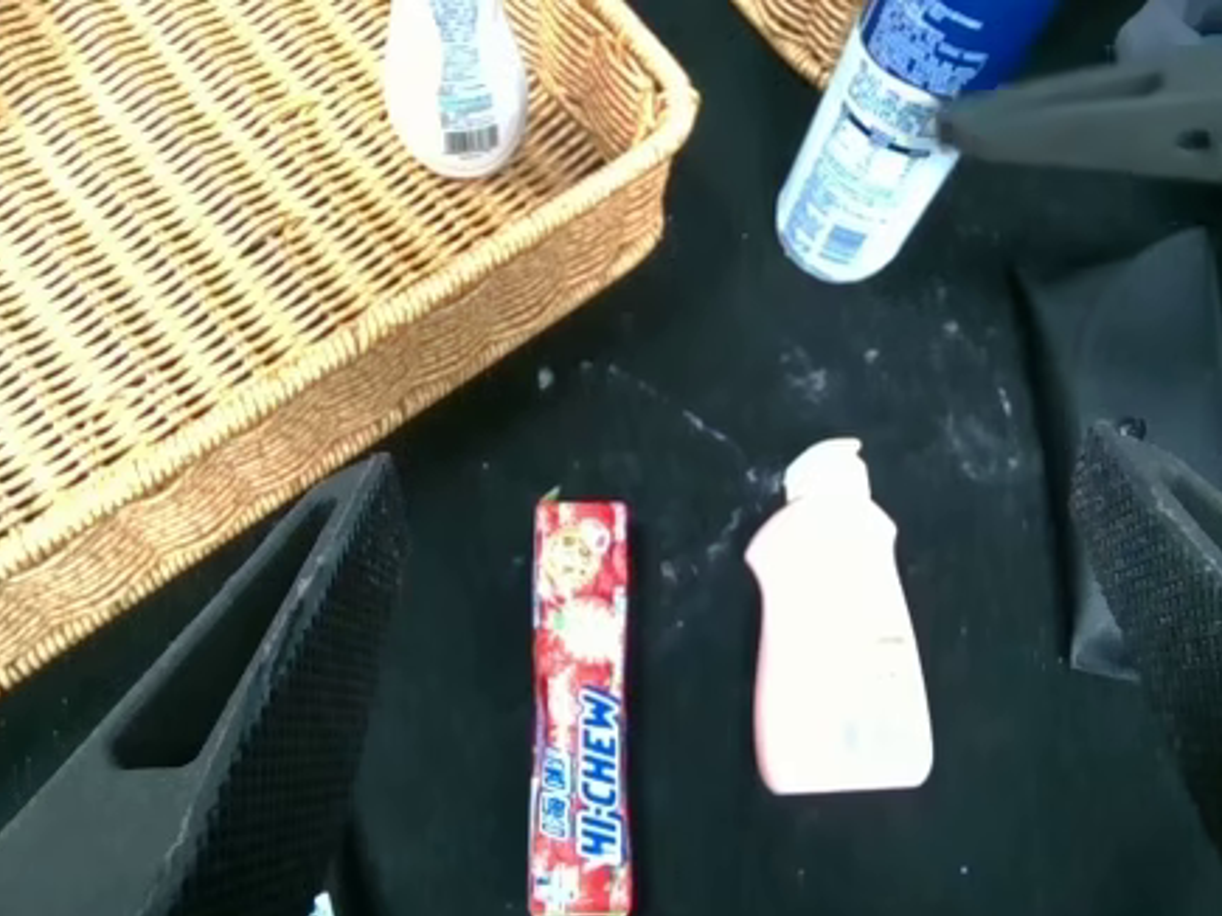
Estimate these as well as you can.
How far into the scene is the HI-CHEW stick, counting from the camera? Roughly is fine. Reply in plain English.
The range from the camera to the HI-CHEW stick is 275 millimetres.

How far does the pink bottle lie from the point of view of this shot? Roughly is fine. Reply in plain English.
The camera is separated from the pink bottle by 285 millimetres.

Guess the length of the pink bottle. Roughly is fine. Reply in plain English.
The real-world length of the pink bottle comes to approximately 115 millimetres.

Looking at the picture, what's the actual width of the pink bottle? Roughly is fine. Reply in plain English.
Measured across, the pink bottle comes to 46 millimetres.

